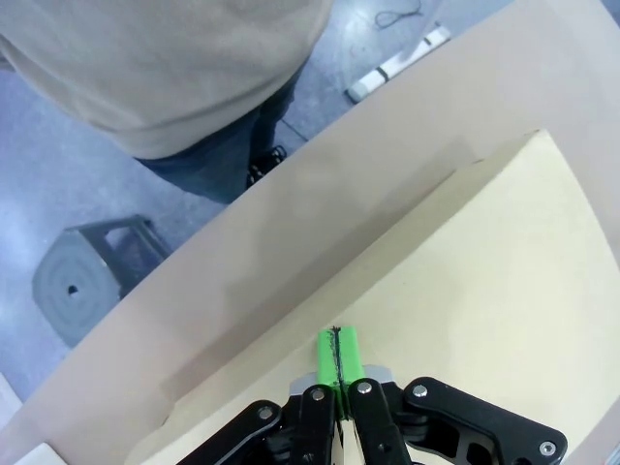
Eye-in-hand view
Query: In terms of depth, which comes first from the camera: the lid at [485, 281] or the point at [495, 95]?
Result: lid at [485, 281]
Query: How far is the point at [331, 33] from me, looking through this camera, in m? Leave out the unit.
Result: 1.164
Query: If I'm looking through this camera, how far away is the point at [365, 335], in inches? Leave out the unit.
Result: 6.2
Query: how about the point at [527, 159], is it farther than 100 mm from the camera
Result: yes
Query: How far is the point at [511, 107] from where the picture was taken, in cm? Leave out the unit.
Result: 28.6
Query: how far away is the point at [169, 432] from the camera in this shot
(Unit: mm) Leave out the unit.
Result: 178
